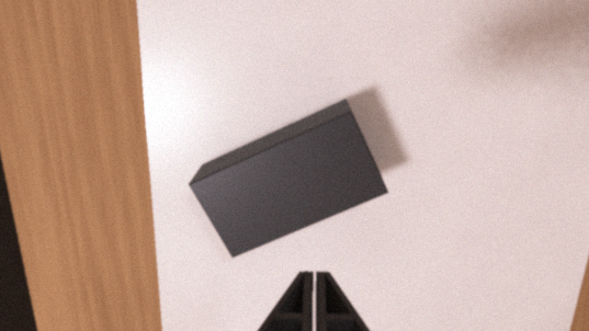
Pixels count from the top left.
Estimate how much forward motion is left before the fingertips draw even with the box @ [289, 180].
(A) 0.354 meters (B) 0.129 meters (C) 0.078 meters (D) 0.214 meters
B
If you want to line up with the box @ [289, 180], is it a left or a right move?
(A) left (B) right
A
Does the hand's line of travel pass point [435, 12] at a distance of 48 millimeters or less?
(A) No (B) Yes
A
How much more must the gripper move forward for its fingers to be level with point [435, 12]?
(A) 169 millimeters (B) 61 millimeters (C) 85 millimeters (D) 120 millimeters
A
